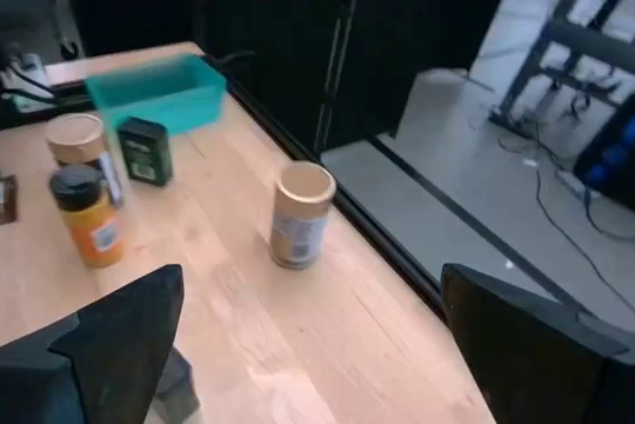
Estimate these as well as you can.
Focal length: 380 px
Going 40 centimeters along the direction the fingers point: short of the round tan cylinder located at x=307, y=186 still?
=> no
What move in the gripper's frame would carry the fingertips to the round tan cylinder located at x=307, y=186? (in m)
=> right: 0.021, then down: 0.051, then forward: 0.264
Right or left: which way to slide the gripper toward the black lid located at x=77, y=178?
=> left
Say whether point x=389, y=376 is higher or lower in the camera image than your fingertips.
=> lower
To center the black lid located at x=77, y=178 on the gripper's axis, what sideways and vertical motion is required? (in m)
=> left: 0.193, then down: 0.037
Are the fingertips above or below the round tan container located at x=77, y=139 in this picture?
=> below
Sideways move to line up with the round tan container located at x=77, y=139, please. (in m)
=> left: 0.218
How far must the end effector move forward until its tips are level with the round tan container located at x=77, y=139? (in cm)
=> 30.2
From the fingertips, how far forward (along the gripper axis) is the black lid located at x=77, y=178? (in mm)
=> 242
